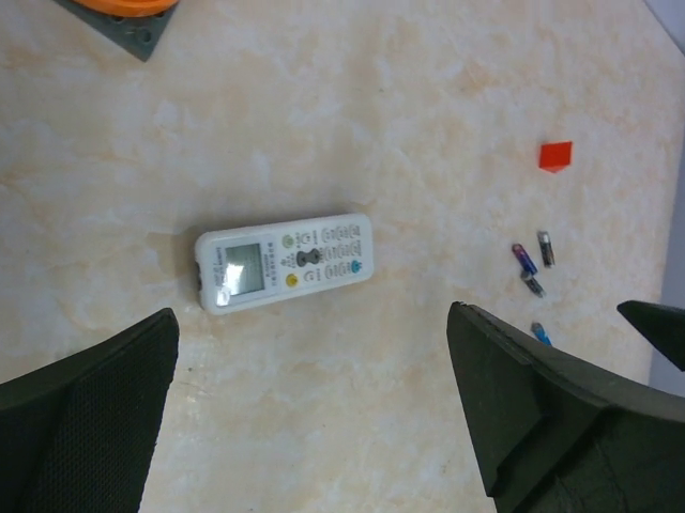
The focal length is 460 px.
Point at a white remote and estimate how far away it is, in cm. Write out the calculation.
Position in the image: (269, 264)
Endpoints: (280, 224), (290, 297)
Apparent span = √((290 − 280)² + (297 − 224)²) = 74 px
Real span ≈ 4.7 cm
Distance = focal length × real span ÷ apparent span = 460 × 4.7 ÷ 74 = 29.2 cm
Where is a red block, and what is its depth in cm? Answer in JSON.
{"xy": [556, 159], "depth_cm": 48.4}
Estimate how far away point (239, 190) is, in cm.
29.6
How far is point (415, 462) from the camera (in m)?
0.41
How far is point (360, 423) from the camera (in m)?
0.37
